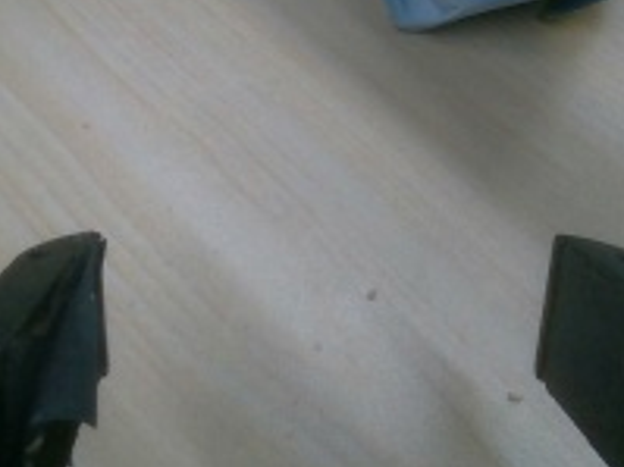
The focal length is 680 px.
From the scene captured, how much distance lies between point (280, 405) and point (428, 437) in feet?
0.089

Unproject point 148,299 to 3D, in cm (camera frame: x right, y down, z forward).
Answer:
(-3.2, 1.3, 13.2)

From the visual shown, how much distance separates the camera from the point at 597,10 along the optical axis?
17.0cm

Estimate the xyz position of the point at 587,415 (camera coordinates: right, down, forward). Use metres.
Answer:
(0.035, 0.023, 0.090)

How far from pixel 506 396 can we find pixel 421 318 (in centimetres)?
2.1

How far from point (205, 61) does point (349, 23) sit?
3.6cm

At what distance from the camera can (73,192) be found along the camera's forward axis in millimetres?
141

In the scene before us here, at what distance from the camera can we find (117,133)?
14.7cm

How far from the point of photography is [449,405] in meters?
0.128

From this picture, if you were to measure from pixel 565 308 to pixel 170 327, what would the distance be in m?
0.072

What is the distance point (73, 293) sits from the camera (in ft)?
0.249

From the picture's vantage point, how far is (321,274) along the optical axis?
13.7cm

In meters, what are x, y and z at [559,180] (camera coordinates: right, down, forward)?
(0.053, -0.011, 0.150)

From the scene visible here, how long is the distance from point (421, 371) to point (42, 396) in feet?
0.262

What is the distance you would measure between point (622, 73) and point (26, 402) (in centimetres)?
15.0

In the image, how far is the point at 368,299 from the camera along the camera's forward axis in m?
0.136

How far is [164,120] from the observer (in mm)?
150

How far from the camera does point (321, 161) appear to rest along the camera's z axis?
14.8 centimetres
